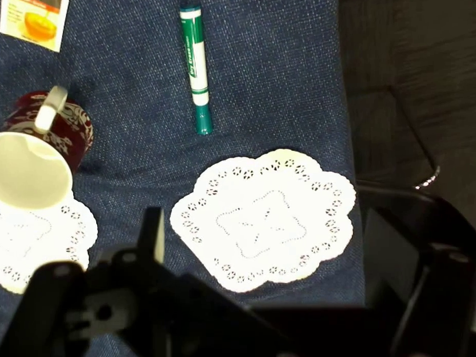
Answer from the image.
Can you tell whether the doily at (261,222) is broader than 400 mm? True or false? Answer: False
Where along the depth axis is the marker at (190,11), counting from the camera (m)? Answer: 0.339 m from the camera.
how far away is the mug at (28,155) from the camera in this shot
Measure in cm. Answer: I'd say 40.2 cm.
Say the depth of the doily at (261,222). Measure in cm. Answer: Maybe 51.5 cm.
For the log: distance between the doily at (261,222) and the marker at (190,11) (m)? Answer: About 0.291 m apart.
